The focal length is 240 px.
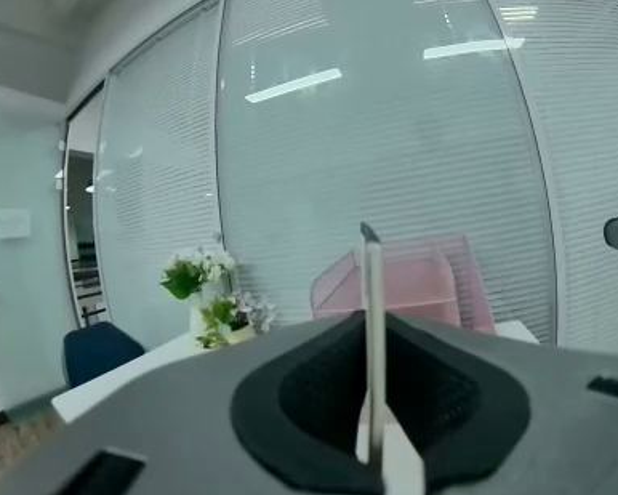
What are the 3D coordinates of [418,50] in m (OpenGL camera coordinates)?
(0.327, 0.636, -0.561)

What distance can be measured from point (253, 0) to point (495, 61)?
1088 millimetres

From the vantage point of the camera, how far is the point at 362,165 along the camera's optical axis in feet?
2.249

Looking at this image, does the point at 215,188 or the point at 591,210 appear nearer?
the point at 591,210

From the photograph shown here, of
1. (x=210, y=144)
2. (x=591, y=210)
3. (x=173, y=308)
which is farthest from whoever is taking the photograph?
(x=173, y=308)

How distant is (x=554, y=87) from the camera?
386mm

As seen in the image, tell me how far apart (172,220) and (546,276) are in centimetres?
139.8

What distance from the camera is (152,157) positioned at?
3.515 feet

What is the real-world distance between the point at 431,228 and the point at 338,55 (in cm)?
67.0

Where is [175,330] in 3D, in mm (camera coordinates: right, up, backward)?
(-612, -386, -1094)

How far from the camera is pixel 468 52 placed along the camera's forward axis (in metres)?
0.495

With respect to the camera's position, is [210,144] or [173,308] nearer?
[210,144]

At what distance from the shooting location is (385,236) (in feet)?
2.244

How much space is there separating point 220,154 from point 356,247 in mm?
621

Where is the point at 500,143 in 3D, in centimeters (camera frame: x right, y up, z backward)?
(54.8, 29.1, -51.2)

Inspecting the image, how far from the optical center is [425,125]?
0.595m

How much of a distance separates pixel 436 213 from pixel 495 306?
34.0 centimetres

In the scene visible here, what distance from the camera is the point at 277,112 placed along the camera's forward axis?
0.779 metres

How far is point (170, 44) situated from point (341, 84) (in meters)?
1.126

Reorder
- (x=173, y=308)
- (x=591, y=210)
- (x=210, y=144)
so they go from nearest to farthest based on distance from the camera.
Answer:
(x=591, y=210) → (x=210, y=144) → (x=173, y=308)

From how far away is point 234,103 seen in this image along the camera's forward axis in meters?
0.848

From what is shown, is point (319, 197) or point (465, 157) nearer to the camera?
point (465, 157)

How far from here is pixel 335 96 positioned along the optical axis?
2.271 ft
